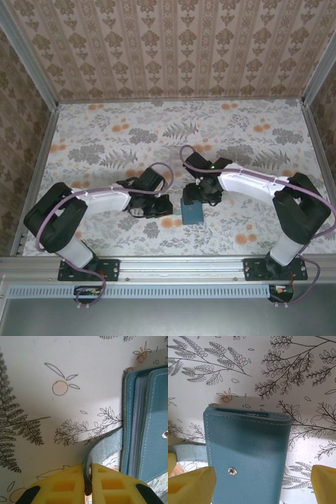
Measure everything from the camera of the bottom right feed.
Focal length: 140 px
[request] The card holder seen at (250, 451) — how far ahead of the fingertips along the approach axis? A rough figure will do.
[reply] 2 centimetres
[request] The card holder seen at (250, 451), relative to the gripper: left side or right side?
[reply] left
